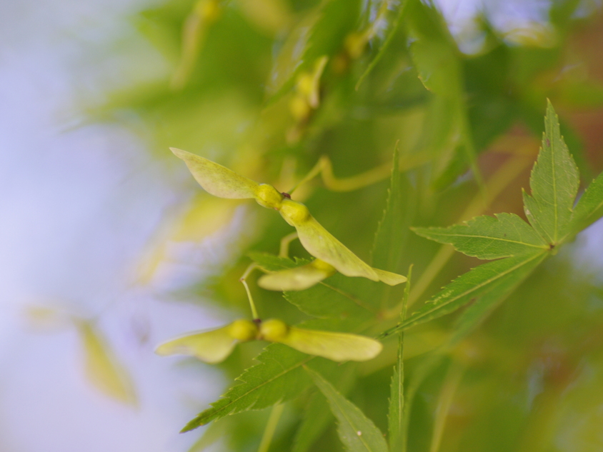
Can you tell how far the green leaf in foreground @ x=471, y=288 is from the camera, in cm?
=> 7.3cm.
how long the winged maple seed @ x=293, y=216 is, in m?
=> 0.032m.
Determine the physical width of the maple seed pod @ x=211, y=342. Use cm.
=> 0.4cm.
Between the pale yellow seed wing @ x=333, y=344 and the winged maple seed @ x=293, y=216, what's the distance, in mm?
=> 17mm.
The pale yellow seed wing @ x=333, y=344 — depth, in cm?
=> 7.4cm.
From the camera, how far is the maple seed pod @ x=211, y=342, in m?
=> 0.073m.
